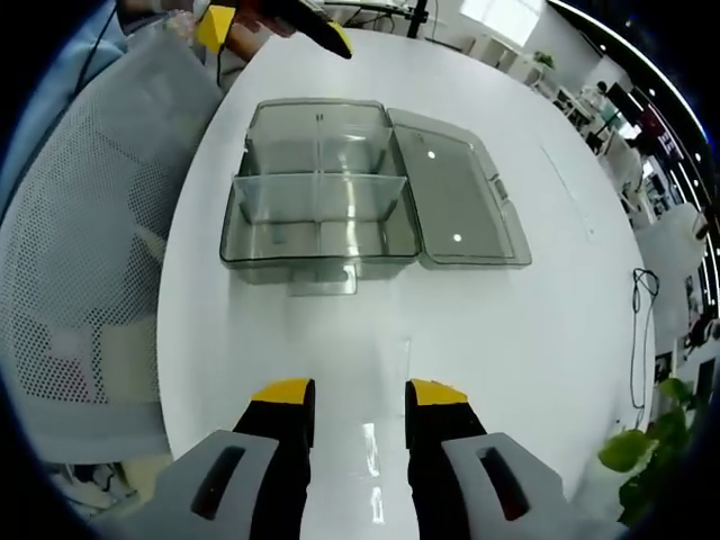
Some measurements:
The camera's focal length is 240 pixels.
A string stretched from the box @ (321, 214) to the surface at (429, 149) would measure 124 mm.
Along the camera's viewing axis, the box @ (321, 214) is 180 mm out.
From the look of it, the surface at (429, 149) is 200 mm from the camera.
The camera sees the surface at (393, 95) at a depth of 275 mm.
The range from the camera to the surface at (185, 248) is 159 mm.
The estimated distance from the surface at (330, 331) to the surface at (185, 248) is 139 mm.
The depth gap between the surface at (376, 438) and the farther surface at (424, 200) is 37 mm.
